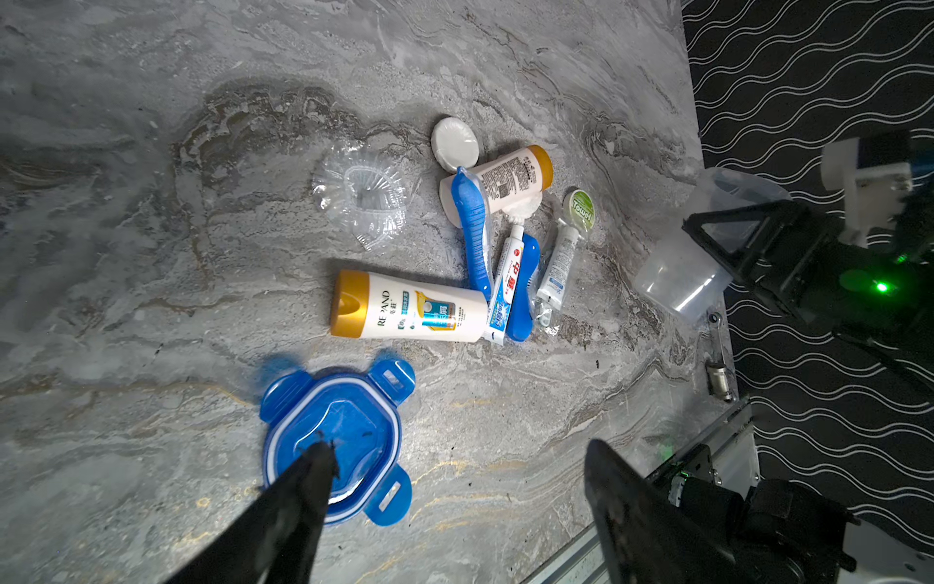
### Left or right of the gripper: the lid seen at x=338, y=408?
left

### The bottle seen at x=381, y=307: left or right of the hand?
left

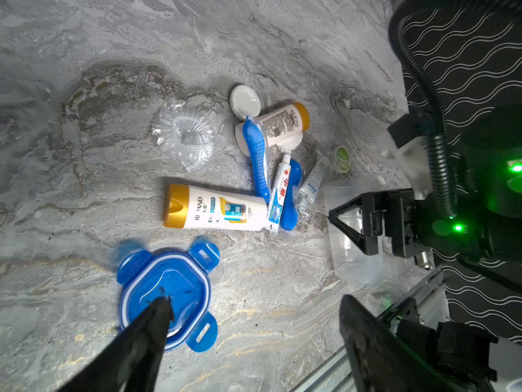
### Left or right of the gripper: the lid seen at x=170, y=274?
left

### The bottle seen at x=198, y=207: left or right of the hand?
left

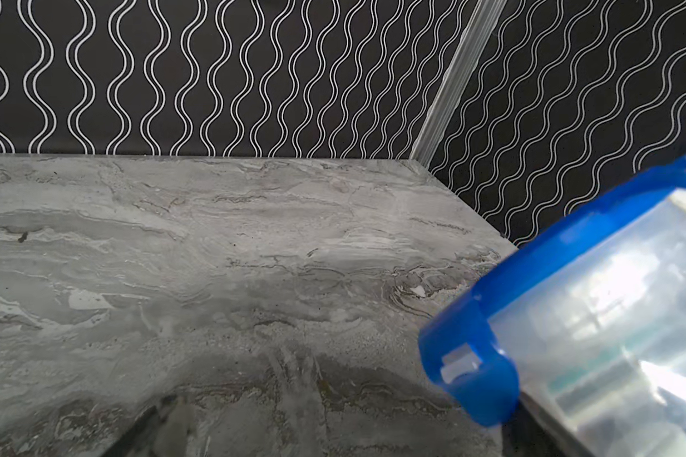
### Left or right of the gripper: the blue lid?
right

